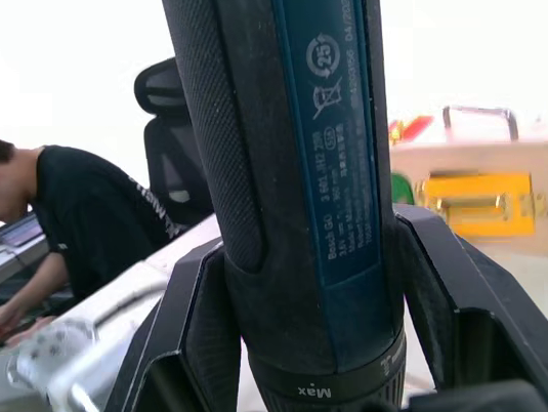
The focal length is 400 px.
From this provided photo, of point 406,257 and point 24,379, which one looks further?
point 24,379

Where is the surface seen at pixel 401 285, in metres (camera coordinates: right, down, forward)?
(0.026, 0.016, 0.082)

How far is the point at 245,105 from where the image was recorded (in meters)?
0.062

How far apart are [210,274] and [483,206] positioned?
40.6 cm

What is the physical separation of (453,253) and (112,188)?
102.0 centimetres

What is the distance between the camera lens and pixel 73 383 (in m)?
0.216

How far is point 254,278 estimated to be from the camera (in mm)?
74

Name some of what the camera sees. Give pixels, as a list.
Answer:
- person (68, 229)

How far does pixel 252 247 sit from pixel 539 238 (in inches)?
16.59

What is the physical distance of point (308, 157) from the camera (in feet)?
0.207

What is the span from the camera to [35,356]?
0.776 feet

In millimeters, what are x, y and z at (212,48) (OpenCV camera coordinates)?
(-9, -24, 60)

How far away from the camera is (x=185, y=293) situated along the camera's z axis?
0.073 m

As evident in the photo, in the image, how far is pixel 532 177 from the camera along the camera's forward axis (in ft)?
1.221

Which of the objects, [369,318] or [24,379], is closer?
[369,318]

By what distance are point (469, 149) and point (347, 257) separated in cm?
38.8

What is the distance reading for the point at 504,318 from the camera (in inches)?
2.27

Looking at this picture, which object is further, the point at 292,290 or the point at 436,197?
the point at 436,197
